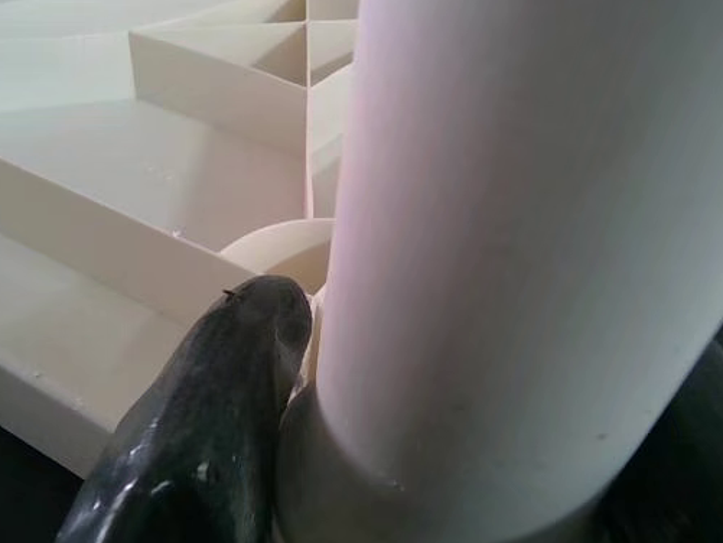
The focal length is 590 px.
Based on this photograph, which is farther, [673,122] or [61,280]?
[61,280]

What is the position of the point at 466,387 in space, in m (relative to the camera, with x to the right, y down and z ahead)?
(0.009, 0.010, 0.053)

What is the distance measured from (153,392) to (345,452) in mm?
22

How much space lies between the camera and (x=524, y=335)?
0.05 metres

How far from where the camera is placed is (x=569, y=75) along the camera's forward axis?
0.04m

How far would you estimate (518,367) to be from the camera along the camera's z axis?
0.05 metres

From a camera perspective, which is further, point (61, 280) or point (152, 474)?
point (61, 280)

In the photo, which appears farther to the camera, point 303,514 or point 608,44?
point 303,514

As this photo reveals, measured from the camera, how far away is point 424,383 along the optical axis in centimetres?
5.4

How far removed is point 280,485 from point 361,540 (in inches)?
0.46

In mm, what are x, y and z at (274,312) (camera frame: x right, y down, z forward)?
(-11, 5, 75)

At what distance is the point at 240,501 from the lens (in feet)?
0.20

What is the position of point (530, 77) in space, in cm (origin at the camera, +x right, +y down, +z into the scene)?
(1.3, -1.5, 4.5)

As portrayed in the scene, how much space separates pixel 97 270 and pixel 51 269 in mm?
15

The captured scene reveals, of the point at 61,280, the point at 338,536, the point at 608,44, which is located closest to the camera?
the point at 608,44

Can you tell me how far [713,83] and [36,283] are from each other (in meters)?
0.18

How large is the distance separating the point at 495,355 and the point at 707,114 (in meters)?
0.03

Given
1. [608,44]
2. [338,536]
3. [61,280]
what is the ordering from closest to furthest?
[608,44] → [338,536] → [61,280]

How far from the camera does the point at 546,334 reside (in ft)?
0.17

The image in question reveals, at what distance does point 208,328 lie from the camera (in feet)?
0.23

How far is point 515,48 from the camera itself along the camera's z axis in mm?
45

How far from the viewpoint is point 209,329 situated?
7.0cm
